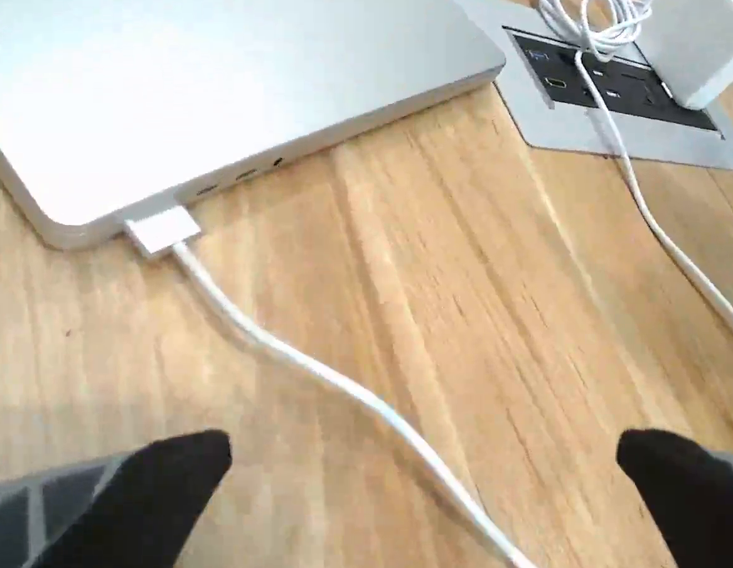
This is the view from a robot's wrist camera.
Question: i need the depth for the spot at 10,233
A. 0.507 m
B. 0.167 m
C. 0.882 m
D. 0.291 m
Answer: B.

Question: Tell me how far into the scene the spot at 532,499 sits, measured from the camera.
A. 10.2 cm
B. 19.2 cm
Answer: B.

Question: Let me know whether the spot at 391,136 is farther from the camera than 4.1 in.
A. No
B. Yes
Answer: B.

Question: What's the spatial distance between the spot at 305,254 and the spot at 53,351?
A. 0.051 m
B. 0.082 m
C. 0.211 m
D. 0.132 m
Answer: B.

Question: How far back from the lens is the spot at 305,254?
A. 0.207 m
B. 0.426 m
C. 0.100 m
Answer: A.

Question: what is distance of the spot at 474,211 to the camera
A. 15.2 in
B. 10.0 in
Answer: B.

